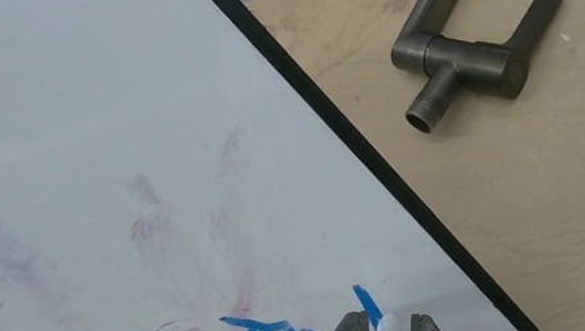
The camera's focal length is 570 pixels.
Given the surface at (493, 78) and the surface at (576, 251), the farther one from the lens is the surface at (493, 78).
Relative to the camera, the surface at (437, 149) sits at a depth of 0.344 meters.
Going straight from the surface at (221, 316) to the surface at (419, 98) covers 0.194 meters.
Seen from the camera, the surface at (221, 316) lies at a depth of 0.189 meters.
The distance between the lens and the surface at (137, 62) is 0.175 meters.
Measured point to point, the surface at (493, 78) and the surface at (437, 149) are 0.056 meters apart.
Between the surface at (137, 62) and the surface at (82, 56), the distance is 0.015 meters.
